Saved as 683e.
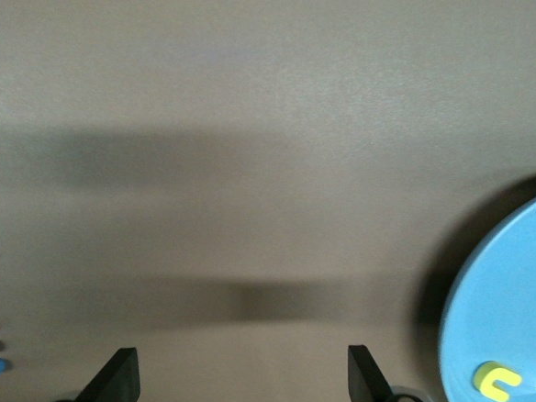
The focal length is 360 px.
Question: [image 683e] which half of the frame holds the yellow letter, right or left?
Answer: right

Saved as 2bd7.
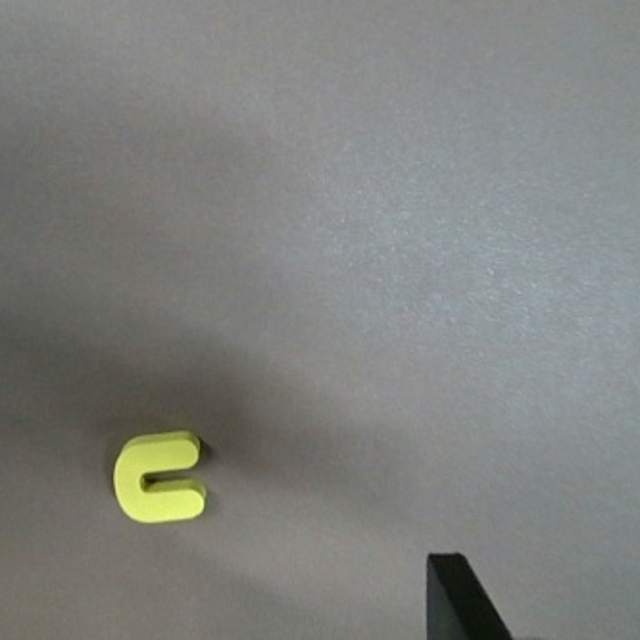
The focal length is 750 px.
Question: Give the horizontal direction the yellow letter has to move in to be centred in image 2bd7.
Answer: right

